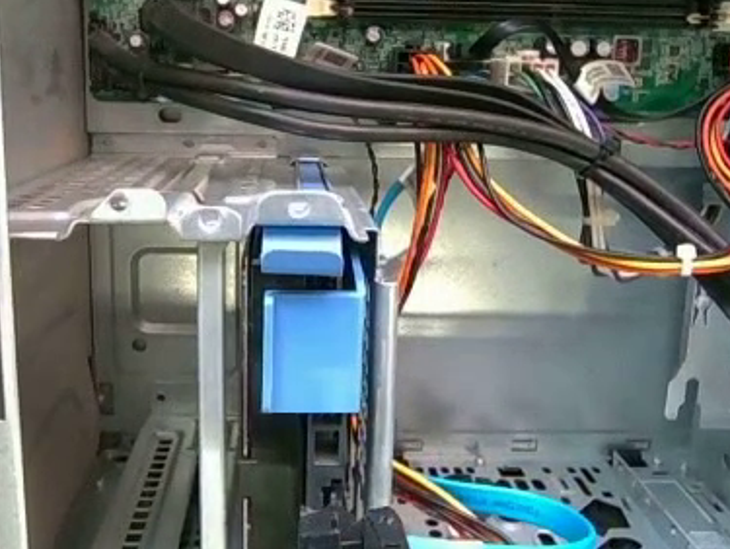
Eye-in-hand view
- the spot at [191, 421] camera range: 32.0cm
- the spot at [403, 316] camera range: 32.9cm
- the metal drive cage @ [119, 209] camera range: 15.1cm
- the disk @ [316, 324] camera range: 16.1cm
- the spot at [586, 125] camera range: 24.7cm
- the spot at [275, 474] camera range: 17.4cm
